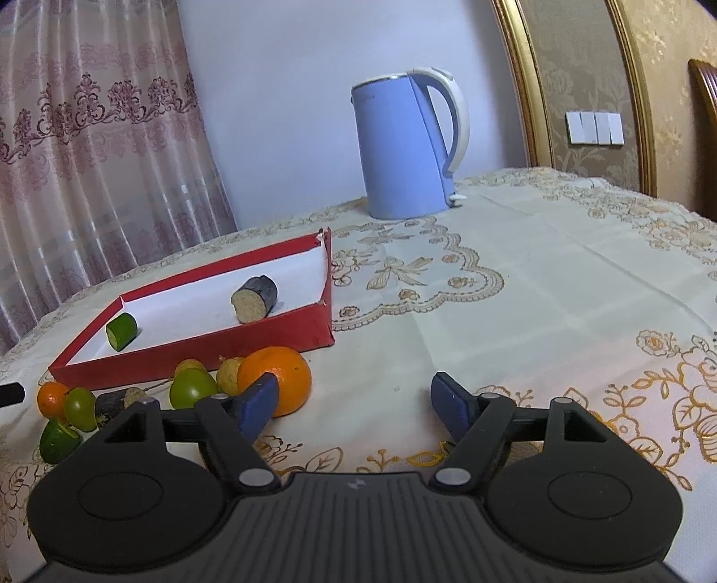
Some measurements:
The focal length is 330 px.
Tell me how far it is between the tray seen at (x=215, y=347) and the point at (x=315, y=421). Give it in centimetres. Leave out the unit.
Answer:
10.2
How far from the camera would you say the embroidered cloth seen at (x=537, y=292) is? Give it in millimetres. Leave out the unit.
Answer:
236
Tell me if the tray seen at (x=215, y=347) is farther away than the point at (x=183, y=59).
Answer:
No.
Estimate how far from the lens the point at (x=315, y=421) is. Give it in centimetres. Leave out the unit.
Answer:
17.4
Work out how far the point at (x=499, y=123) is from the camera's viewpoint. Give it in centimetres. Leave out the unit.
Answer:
85.7
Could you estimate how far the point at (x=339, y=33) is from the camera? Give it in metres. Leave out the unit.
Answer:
0.877
